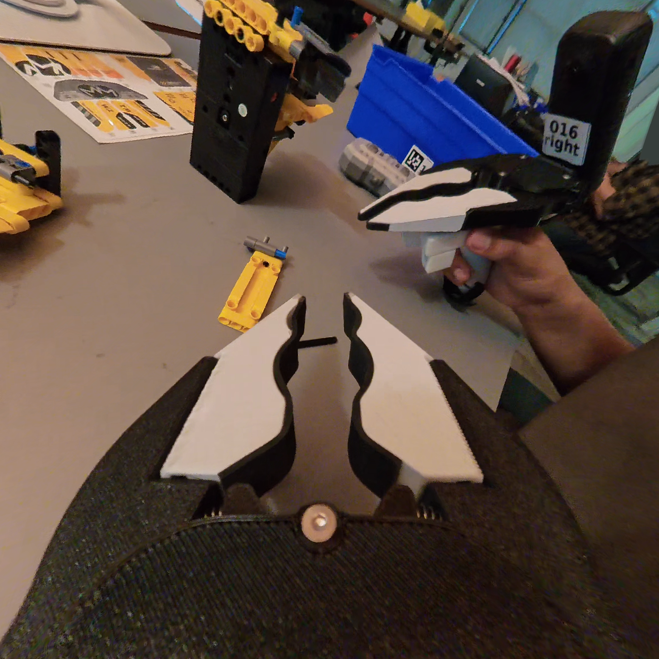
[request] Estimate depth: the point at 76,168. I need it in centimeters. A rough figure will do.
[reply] Around 21 cm.
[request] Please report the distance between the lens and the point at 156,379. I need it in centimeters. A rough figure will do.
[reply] Maybe 16 cm.
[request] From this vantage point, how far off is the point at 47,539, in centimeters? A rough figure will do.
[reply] Depth: 11 cm.
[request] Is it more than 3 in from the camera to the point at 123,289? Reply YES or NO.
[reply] YES
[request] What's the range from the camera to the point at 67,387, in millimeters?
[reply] It's about 138 mm away.
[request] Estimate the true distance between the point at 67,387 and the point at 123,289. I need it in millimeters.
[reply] Straight line: 62 mm.
